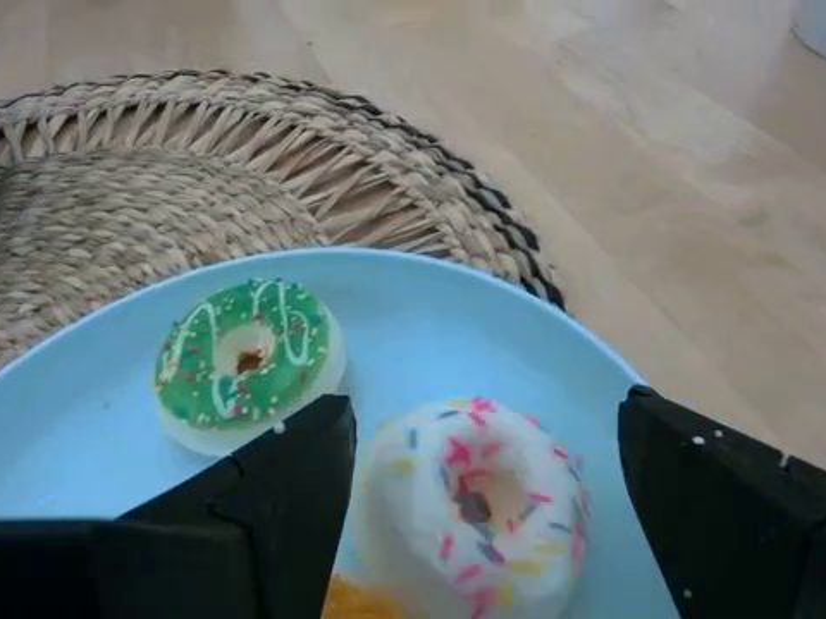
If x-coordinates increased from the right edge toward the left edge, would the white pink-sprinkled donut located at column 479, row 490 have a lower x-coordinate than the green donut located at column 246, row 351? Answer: yes
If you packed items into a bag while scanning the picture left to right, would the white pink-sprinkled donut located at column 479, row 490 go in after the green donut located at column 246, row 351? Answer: yes
